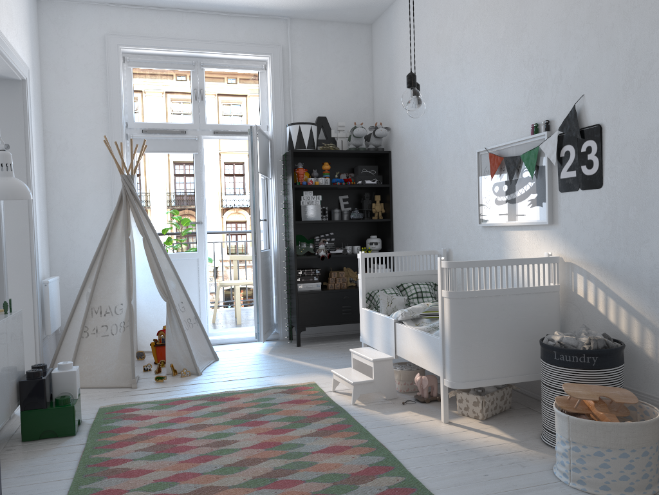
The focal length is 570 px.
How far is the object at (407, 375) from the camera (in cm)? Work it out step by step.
Endpoints: (394, 373), (425, 373)
Actual size: about 19.1 cm
Size in the image = 425 - 394 = 31 px
Distance = focal length * actual size / size in the image = 570 * 19.1 / 31 = 351.2 cm
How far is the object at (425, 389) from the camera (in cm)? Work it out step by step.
Endpoints: (427, 375), (427, 403)
Actual size: about 16.1 cm
Size in the image = 403 - 375 = 28 px
Distance = focal length * actual size / size in the image = 570 * 16.1 / 28 = 327.8 cm
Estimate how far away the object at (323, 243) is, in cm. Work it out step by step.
Endpoints: (314, 244), (335, 240)
Actual size: about 19.1 cm
Size in the image = sqrt((335 - 314)^2 + (244 - 240)^2) = 21 px
Distance = focal length * actual size / size in the image = 570 * 19.1 / 21 = 518.4 cm
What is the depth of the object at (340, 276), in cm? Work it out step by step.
Endpoints: (327, 281), (357, 276)
Actual size: about 27.7 cm
Size in the image = sqrt((357 - 327)^2 + (281 - 276)^2) = 30 px
Distance = focal length * actual size / size in the image = 570 * 27.7 / 30 = 526.3 cm
